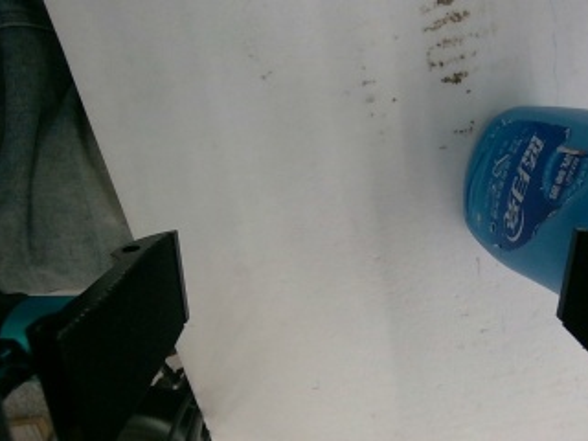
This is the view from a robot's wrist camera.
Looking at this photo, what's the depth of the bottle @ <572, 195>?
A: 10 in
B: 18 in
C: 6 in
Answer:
C
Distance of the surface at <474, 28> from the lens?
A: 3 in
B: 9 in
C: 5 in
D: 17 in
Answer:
B
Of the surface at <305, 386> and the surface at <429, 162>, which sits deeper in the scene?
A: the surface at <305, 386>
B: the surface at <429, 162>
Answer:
A
